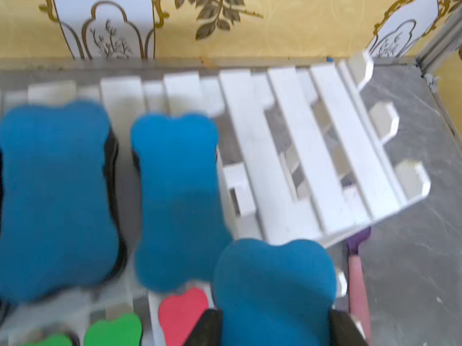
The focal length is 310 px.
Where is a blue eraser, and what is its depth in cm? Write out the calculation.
Position in the image: (187, 236)
Endpoints: (179, 117), (183, 283)
Size in the image = sqrt((183 - 179)**2 + (283 - 117)**2) = 166 px
Actual size ~ 6.7 cm
Depth = focal length * actual size / size in the image = 310 * 6.7 / 166 = 12.5 cm
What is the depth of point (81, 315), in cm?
23.2
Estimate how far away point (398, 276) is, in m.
0.464
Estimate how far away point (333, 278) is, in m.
0.097
